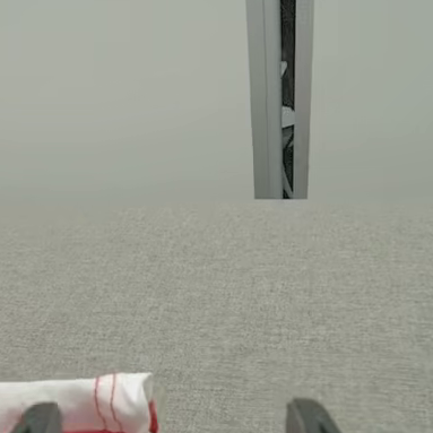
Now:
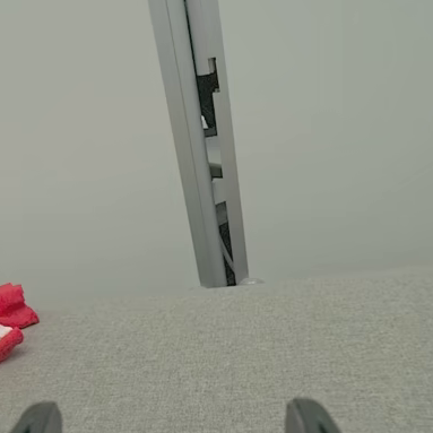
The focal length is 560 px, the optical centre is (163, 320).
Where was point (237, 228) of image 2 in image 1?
[302, 146]
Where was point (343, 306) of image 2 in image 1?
[431, 221]
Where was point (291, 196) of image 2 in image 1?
[364, 114]
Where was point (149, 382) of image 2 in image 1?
[221, 277]
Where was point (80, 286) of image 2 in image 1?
[128, 195]
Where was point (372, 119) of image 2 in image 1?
out of view
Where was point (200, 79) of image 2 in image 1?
out of view
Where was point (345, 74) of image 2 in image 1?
out of view
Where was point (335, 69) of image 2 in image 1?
out of view
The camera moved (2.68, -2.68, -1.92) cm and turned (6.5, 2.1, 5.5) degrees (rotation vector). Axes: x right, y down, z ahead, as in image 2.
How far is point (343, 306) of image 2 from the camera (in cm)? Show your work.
Same point in image 1: (431, 221)
Lens distortion: small
Without the rotation = (431, 221) rotated by (-6.5, -2.1, -5.5) degrees = (395, 263)
Disparity in x = 395 - 343 = 52 px
Pixels from centre = 395 - 163 = 232 px
Depth = (focal length * move right - pixels from centre * move ahead) / disparity = (560 * 2.68 - 232 * (-1.92)) / 52 = (1500.8 - (-445.44)) / 52 = 1946.24 / 52 = 37.4 cm
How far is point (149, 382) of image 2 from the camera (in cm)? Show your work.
Same point in image 1: (221, 277)
Lens distortion: small
Without the rotation = (221, 277) rotated by (-6.5, -2.1, -5.5) degrees = (199, 336)
Disparity in x = 199 - 149 = 50 px
Pixels from centre = 199 - 163 = 36 px
Depth = (focal length * move right - pixels from centre * move ahead) / disparity = (560 * 2.68 - 36 * (-1.92)) / 50 = (1500.8 - (-69.12)) / 50 = 1569.92 / 50 = 31.4 cm
